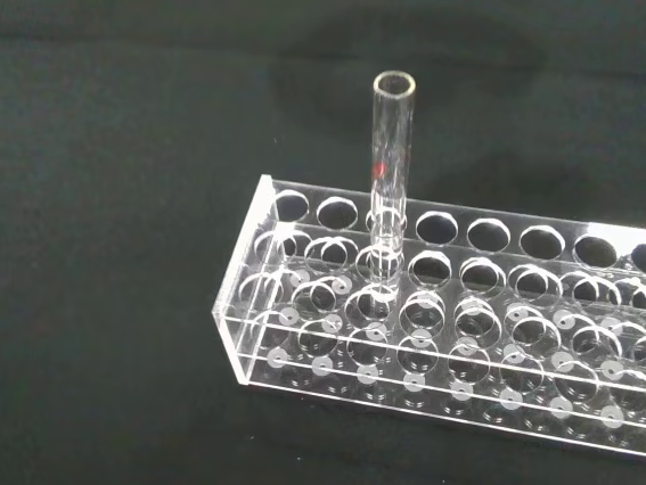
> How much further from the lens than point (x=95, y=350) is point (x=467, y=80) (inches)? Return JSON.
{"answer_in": 4.2}
